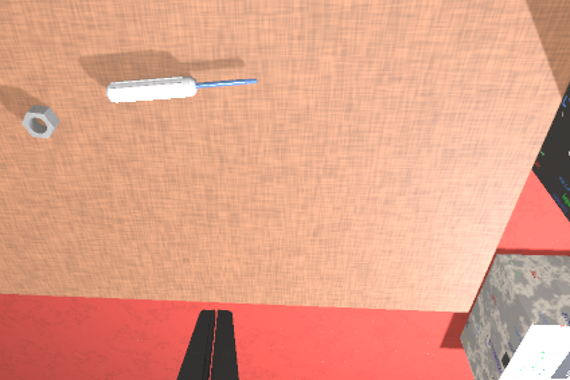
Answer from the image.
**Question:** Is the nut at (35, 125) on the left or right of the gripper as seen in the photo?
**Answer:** Left.

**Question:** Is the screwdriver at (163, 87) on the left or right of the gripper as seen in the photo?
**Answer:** Left.

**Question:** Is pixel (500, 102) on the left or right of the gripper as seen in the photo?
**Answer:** Right.

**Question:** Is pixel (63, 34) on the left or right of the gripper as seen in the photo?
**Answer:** Left.

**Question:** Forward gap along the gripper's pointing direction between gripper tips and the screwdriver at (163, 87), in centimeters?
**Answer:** Approx. 25.8 cm.

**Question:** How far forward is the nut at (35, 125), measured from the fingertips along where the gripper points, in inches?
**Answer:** Approx. 11.1 in.

